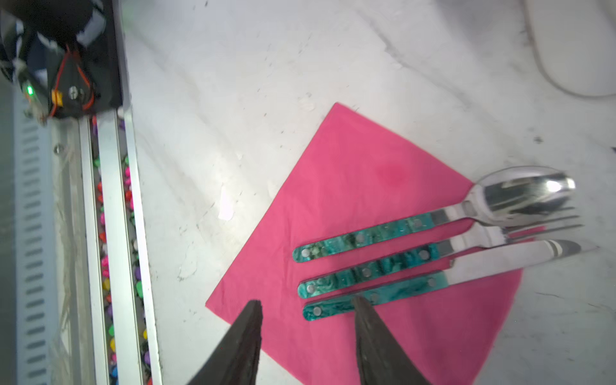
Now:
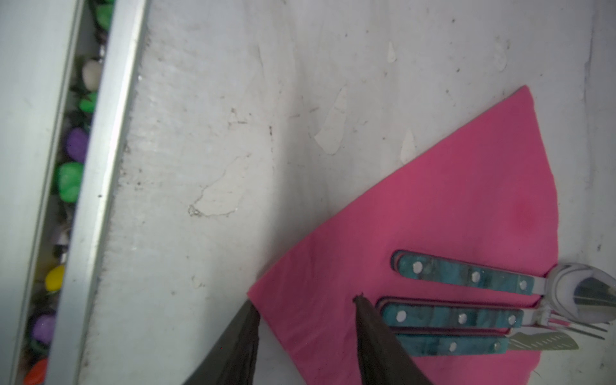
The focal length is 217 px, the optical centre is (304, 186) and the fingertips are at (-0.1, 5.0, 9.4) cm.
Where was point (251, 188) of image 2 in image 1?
[199, 256]
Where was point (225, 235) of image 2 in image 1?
[196, 283]
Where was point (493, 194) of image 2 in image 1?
[350, 176]
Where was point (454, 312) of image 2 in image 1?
[356, 270]
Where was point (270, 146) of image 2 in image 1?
[200, 233]
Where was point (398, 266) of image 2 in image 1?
[294, 257]
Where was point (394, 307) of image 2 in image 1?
[303, 284]
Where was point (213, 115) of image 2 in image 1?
[173, 234]
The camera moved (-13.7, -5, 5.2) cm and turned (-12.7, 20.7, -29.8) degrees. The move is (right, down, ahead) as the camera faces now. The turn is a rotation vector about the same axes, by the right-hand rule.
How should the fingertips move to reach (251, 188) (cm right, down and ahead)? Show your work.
Same point in image 1: (199, 256)
Lens distortion: small
With the camera's turn undone = (199, 256) rotated by (12.7, -20.7, 29.8) degrees = (65, 118)
Shift in x = 65 - 251 = -186 px
Pixels from centre = 65 - 304 = -239 px
Depth = (focal length × move right - pixels from centre × move ahead) / shift = (217 × (-13.7) - (-239) × 5.2) / (-186) = (-2972.9 - (-1242.8)) / (-186) = -1730.1 / (-186) = 9.3 cm
Right of the camera = (x - centre x) × depth / focal length = (251 - 304) × 9.3 / 217 = -2.3 cm
Down from the camera = (y - centre y) × depth / focal length = (188 - 186) × 9.3 / 217 = 0.1 cm
Offset = (right, down, depth) - fingertips = (-2.3, 0.1, 9.3) - (-0.1, 5.0, 9.4) = (-2.2, -4.9, -0.1) cm
Between the fingers? no
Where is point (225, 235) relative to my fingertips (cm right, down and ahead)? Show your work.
Same point in image 1: (196, 283)
Lens distortion: small
With the camera's turn undone = (196, 283) rotated by (12.7, -20.7, 29.8) degrees = (47, 147)
Shift in x = 47 - 225 = -178 px
Pixels from centre = 47 - 304 = -257 px
Depth = (focal length × move right - pixels from centre × move ahead) / shift = (217 × (-13.7) - (-257) × 5.2) / (-178) = (-2972.9 - (-1336.4)) / (-178) = -1636.5 / (-178) = 9.2 cm
Right of the camera = (x - centre x) × depth / focal length = (225 - 304) × 9.2 / 217 = -3.3 cm
Down from the camera = (y - centre y) × depth / focal length = (235 - 186) × 9.2 / 217 = 2.1 cm
Offset = (right, down, depth) - fingertips = (-3.3, 2.1, 9.2) - (-0.1, 5.0, 9.4) = (-3.2, -2.9, -0.2) cm
Between the fingers? no
